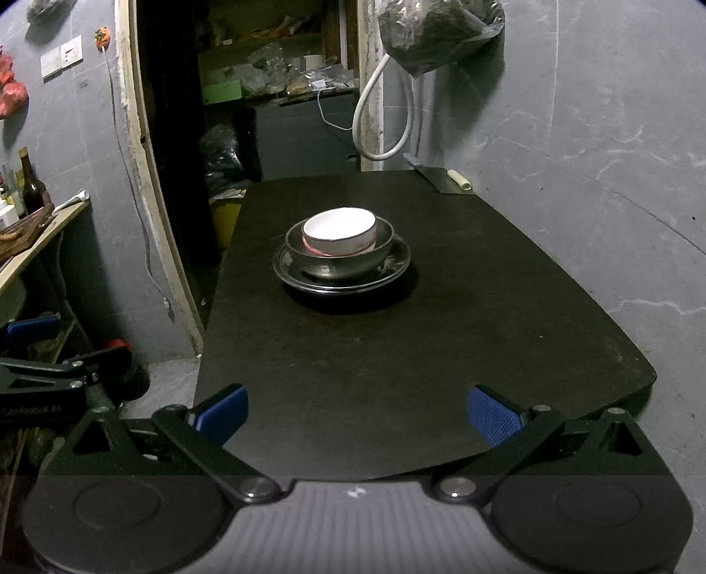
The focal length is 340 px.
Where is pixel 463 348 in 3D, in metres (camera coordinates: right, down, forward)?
(0.109, 0.060, 0.322)

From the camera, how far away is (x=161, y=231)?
1.023m

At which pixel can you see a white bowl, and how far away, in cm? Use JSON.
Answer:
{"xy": [340, 238], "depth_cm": 36.3}

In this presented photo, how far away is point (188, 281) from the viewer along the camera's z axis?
1.215 meters

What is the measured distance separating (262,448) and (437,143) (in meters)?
0.828

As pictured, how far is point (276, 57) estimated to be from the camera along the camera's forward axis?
180.5 cm

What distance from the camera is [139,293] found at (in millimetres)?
1113

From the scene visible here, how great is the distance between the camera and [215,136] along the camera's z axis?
181.6 centimetres

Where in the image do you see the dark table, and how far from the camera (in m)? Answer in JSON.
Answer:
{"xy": [400, 353], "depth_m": 0.320}

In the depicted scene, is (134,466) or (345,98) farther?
(345,98)

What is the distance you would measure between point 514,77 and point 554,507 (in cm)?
62.6

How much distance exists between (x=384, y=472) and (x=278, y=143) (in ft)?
4.394

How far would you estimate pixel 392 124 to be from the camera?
0.968m

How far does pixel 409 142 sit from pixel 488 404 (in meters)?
1.015

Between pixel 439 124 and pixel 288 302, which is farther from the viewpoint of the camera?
pixel 439 124

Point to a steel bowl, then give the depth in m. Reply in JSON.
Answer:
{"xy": [340, 261], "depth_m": 0.358}

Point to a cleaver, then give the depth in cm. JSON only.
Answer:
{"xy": [442, 180], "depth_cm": 73.4}

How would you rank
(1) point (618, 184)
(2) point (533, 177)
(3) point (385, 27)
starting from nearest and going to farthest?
(1) point (618, 184) < (2) point (533, 177) < (3) point (385, 27)

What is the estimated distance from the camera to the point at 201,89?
1.723m

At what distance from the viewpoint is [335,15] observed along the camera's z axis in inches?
64.39

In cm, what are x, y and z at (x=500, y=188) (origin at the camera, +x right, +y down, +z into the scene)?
(27.8, -18.9, 58.8)
